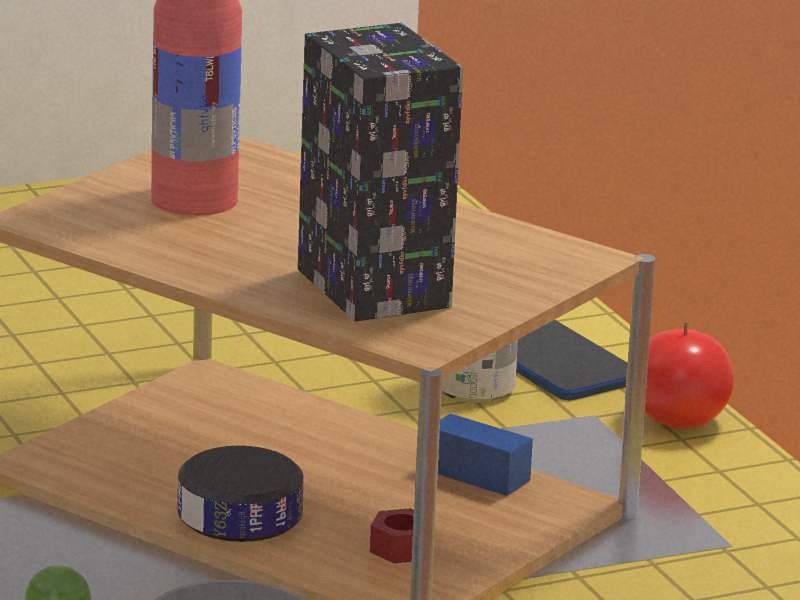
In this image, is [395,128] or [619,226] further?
[619,226]

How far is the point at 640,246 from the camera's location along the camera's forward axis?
5202mm

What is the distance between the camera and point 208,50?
8.146 ft

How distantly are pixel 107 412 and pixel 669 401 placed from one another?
405mm

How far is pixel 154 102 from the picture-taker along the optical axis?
2.52 metres

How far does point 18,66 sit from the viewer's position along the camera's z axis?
305.5cm

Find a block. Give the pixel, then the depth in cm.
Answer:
(483, 455), 256.1 cm

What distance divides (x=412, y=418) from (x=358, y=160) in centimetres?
41.0

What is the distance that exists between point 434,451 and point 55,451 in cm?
38.5

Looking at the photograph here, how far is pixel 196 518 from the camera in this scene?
248.2 cm

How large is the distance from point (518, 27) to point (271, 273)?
12.005 feet

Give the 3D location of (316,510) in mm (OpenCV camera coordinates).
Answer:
(-57, 144, 2529)

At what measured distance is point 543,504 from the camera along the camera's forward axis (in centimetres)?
255.2

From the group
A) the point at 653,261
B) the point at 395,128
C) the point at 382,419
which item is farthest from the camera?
the point at 382,419

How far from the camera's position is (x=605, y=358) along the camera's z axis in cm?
279.2

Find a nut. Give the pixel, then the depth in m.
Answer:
[393, 535], 2.453 m

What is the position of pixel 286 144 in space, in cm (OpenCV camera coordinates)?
(-9.8, -13.4, 318.9)

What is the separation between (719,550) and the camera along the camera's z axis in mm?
2521

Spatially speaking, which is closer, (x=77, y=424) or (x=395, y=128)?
(x=395, y=128)
